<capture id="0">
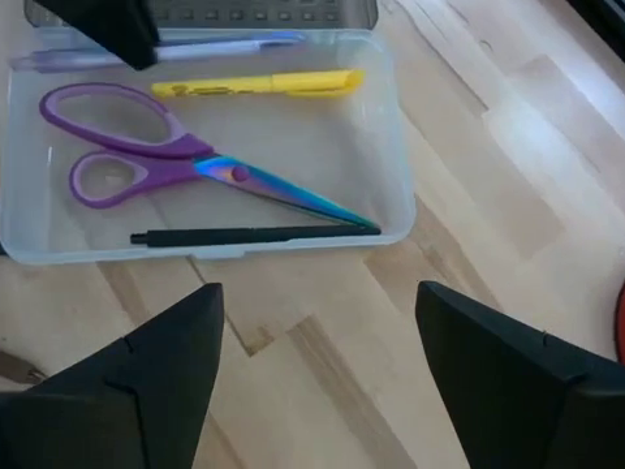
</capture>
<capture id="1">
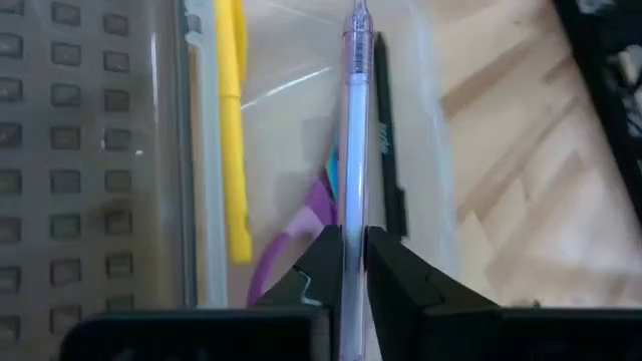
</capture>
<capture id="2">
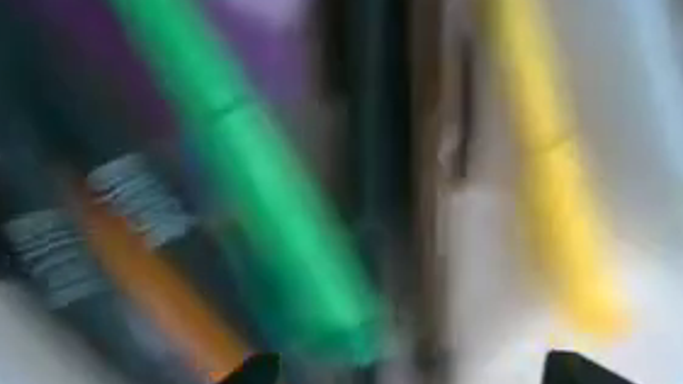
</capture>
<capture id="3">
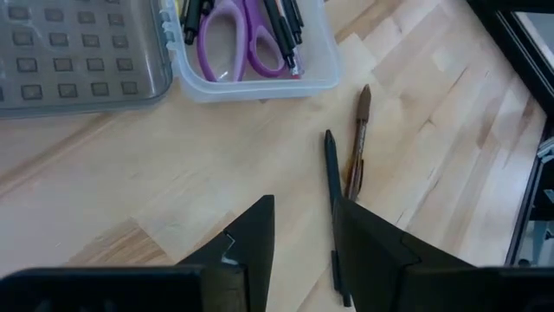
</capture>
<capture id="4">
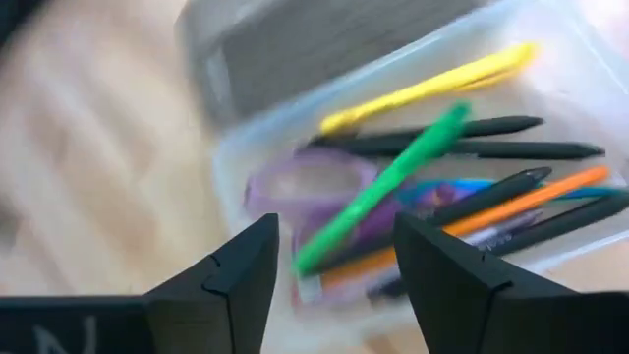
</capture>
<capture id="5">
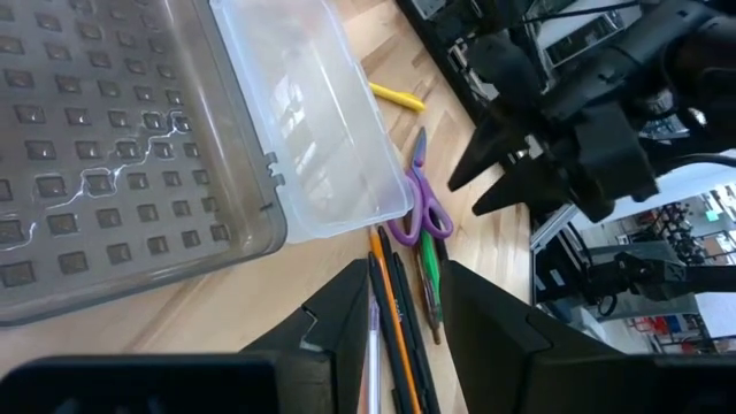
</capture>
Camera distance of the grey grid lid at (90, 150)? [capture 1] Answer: 127 mm or so.
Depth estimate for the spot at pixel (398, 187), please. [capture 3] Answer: Its depth is about 279 mm.
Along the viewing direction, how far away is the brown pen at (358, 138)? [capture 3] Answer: 265 mm.
